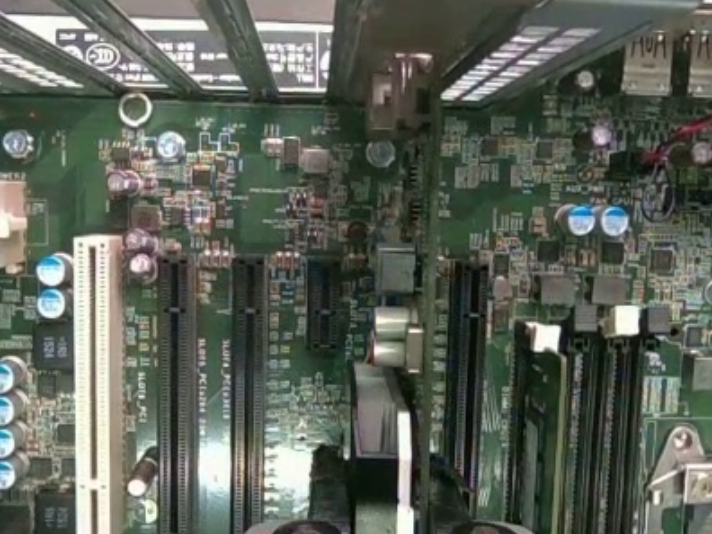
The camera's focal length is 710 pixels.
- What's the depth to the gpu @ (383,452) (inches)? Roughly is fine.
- 5 in
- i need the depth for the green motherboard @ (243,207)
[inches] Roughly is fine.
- 8 in
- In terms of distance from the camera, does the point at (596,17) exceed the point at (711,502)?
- nope
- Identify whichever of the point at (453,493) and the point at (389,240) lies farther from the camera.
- the point at (389,240)
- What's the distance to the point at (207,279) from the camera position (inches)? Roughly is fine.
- 8 in
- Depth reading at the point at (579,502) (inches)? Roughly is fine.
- 8 in
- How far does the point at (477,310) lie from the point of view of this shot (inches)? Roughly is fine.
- 8 in
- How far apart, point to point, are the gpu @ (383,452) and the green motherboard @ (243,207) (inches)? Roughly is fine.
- 4 in
